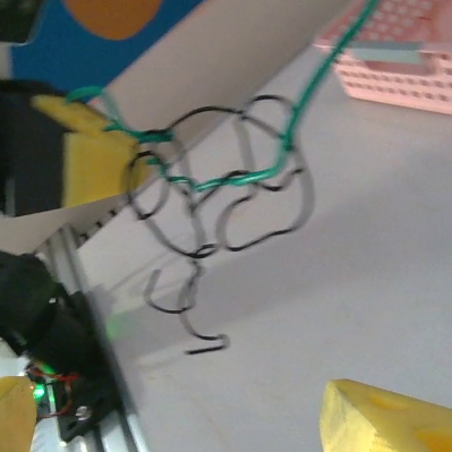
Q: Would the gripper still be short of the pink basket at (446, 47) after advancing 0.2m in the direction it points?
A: Yep.
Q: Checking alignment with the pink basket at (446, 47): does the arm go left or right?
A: right
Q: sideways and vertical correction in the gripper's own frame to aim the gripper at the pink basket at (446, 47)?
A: Right 0.207m, up 0.053m.
